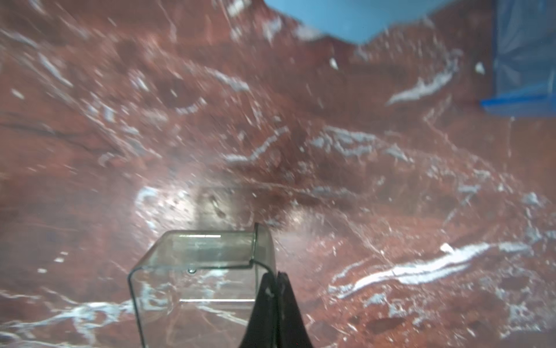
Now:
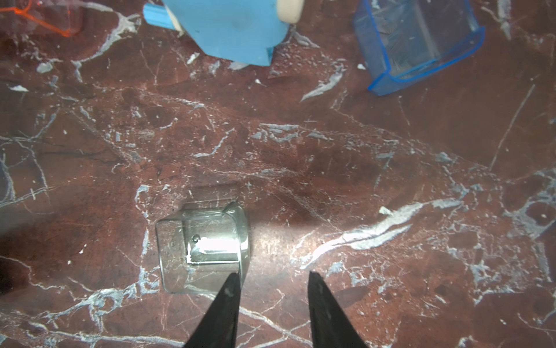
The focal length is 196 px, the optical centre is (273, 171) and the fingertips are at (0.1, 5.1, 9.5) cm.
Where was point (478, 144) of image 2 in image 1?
out of view
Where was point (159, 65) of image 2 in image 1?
[181, 6]
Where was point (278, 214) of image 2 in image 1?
[325, 240]
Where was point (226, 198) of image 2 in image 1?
[263, 216]
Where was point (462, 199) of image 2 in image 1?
[531, 244]
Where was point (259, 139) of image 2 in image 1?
[320, 148]
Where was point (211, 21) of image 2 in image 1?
out of view
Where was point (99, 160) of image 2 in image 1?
[79, 145]
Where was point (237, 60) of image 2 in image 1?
[308, 23]
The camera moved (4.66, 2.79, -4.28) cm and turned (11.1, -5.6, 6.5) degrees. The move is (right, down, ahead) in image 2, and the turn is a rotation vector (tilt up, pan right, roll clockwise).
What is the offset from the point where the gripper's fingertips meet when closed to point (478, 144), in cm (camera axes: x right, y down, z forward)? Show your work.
Match in image 1: out of view, so can't triangulate
Estimated depth ≈ 14.2 cm
Right of the camera ≈ 15.0 cm
Down from the camera ≈ -1.8 cm
Offset = (right, down, depth) − fingertips = (15.0, -1.8, 14.2) − (0.1, 5.1, 9.5) = (14.9, -6.9, 4.7) cm
Would the fingertips close on that exact spot? no
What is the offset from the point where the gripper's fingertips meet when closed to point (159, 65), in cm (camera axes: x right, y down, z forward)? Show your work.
Match in image 1: (181, 6)
Lens distortion: small
Without the rotation = (181, 6) rotated by (-11.1, 5.6, -6.5) degrees = (200, 75)
Disparity in x = 200 − 159 = 41 px
Pixels from centre = 200 − 273 = -73 px
Depth = (focal length × move right − pixels from centre × move ahead) ÷ disparity = (196 × 4.66 − (-73) × (-4.28)) ÷ 41 = (913.36 − 312.44) ÷ 41 = 600.92 ÷ 41 = 14.7 cm
Right of the camera ≈ -8.6 cm
Down from the camera ≈ -7.4 cm
Offset = (right, down, depth) − fingertips = (-8.6, -7.4, 14.7) − (0.1, 5.1, 9.5) = (-8.7, -12.5, 5.2) cm
Would the fingertips close on that exact spot? no
